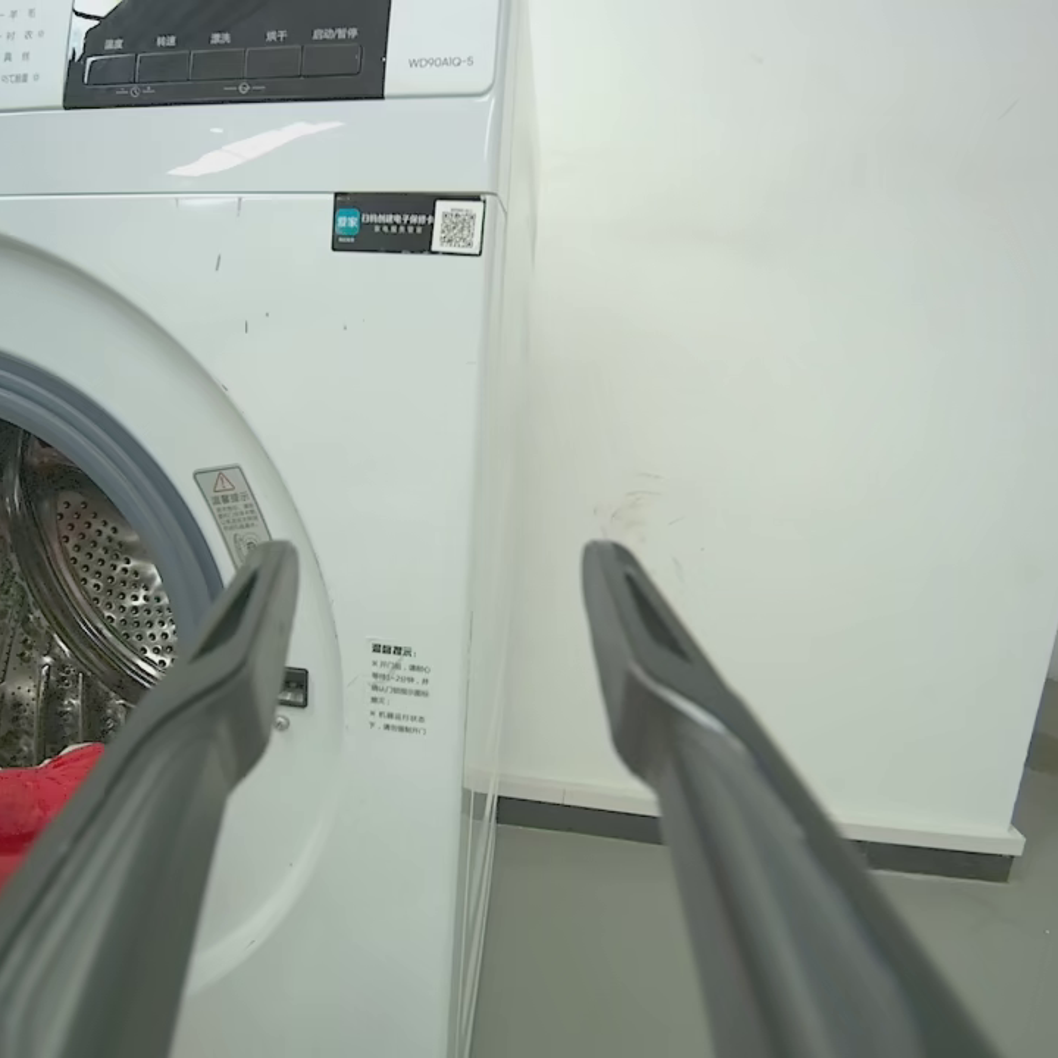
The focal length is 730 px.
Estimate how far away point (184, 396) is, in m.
0.365
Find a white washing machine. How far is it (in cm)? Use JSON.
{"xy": [97, 247], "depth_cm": 34.2}
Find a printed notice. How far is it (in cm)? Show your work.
Position in the image: (397, 670)
Opposite edges: (397, 735), (402, 645)
Size in the image = √((402 - 397)² + (735 - 645)²) = 90 px
Physical size ≈ 4.7 cm
Depth = focal length × physical size / size in the image = 730 × 4.7 / 90 = 38.1 cm
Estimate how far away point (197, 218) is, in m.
0.331
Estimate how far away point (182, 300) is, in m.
0.339
